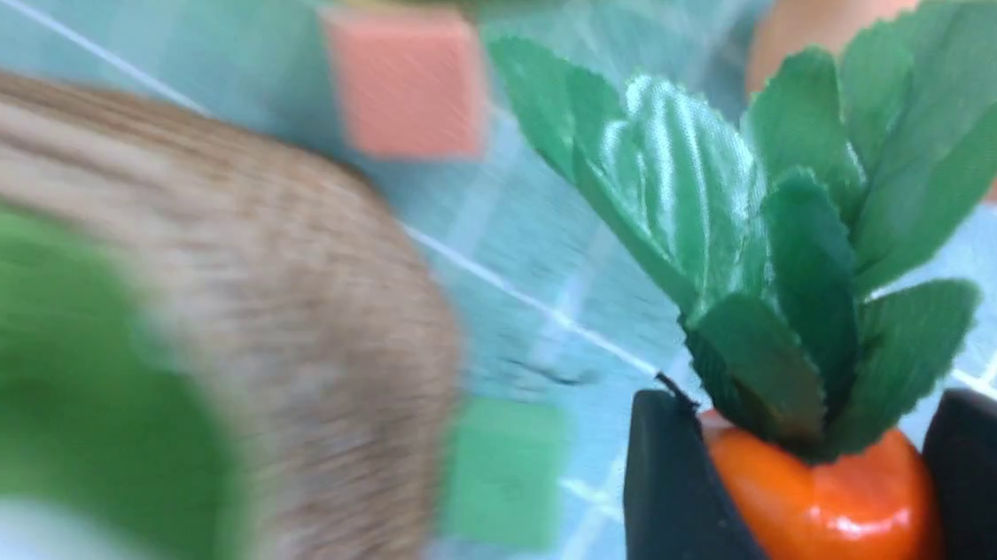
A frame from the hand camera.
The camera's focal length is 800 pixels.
How does the salmon-pink block seen at x=408, y=81 compare with the carrot in distance from the camera? Answer farther or closer. -> farther
From this view, does the salmon-pink block seen at x=408, y=81 appear wider than 0.08 meters? Answer yes or no. -> no
The carrot is where the salmon-pink block seen at x=408, y=81 has to end up. Which way does it move, left or right? -> right
Judging by the image, which way, down or up, should the carrot go to reach the salmon-pink block seen at x=408, y=81? -> up
